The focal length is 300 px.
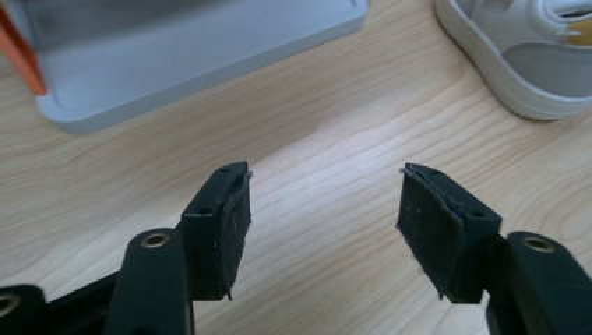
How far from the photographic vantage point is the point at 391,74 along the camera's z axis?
223mm

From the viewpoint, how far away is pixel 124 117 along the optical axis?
18.9 centimetres

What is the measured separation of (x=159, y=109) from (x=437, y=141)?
18.1cm

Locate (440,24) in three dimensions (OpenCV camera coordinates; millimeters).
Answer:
(123, -122, 256)

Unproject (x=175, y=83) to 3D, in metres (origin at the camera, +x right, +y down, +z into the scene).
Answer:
(-0.078, -0.055, 0.195)

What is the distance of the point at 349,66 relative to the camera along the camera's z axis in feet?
0.737

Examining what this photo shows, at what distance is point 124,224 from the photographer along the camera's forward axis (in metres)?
0.158

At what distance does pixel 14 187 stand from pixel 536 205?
0.969ft

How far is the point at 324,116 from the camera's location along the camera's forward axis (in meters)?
0.201

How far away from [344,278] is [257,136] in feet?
0.320

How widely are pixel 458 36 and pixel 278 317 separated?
0.240 m

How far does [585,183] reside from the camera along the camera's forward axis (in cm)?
18.5

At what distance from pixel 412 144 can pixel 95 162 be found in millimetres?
192

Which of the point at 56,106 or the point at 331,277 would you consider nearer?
the point at 331,277

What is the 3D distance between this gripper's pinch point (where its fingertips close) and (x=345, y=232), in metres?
0.059

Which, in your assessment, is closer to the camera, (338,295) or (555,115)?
(338,295)

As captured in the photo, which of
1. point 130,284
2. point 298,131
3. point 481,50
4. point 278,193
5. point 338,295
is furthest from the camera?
point 481,50

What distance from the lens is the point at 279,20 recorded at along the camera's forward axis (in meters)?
0.233

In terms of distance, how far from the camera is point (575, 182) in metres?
0.185

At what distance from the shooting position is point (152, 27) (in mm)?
223

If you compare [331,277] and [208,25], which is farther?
[208,25]

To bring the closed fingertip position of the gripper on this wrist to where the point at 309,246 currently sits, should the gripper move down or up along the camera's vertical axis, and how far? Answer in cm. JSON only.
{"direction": "down", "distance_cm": 3.4}

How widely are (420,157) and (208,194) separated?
0.148m

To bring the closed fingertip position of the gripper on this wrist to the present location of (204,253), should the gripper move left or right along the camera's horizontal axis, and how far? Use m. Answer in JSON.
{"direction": "left", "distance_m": 0.032}

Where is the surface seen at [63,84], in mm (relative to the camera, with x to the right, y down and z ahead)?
(-147, -53, 190)

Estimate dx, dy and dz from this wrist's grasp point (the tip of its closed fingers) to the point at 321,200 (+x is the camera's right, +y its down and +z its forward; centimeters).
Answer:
(0.5, 1.1, 5.8)

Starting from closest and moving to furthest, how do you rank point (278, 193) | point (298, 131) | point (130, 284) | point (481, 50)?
1. point (130, 284)
2. point (278, 193)
3. point (298, 131)
4. point (481, 50)
